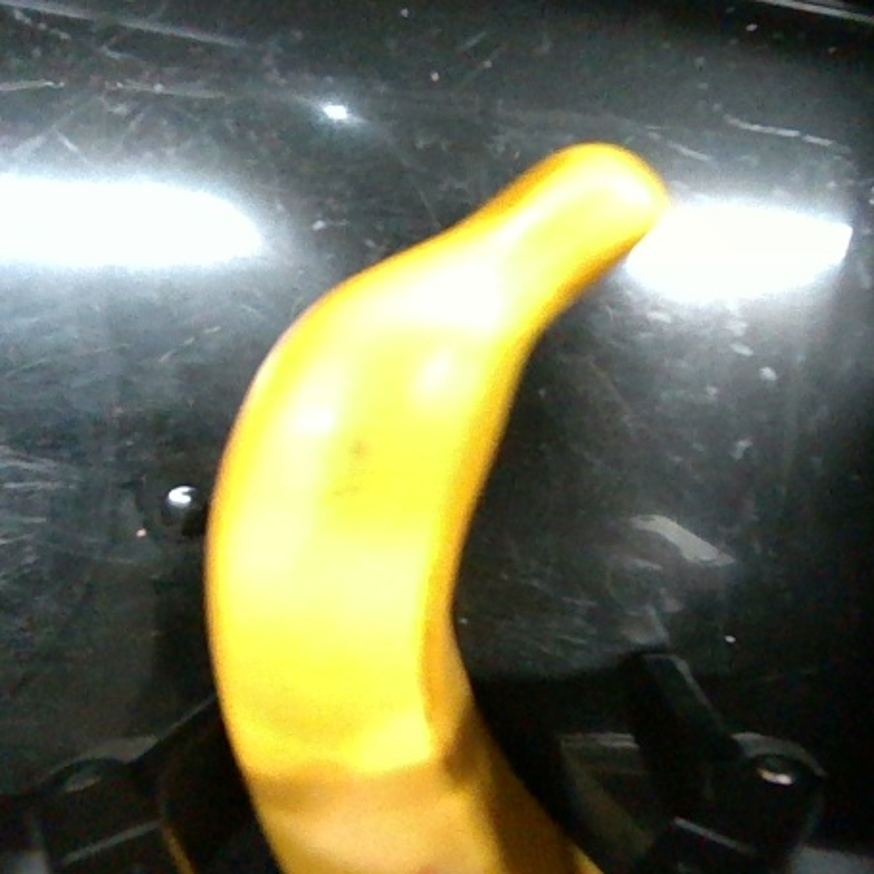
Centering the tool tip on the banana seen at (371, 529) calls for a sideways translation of 0.010 meters to the left.
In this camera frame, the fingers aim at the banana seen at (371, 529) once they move up.
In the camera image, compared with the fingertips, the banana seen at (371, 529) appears higher.
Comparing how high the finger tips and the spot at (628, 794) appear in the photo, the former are higher.
